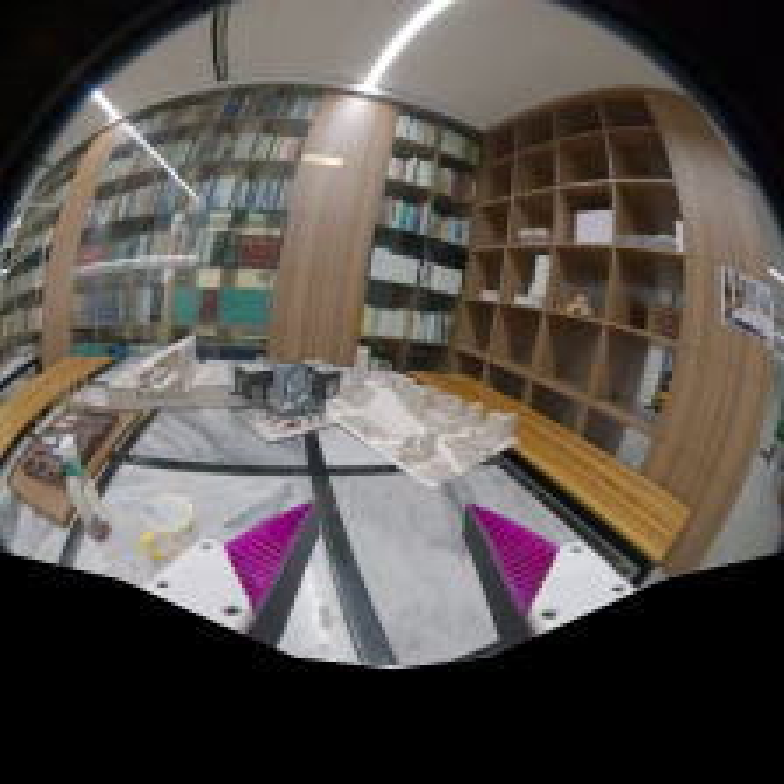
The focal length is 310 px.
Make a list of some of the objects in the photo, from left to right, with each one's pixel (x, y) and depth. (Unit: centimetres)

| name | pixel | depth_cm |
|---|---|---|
| white architectural model | [173, 376] | 91.0 |
| wooden bookshelf | [421, 243] | 284.3 |
| white architectural model | [432, 435] | 90.3 |
| white box | [589, 225] | 150.1 |
| wooden bench | [617, 495] | 93.9 |

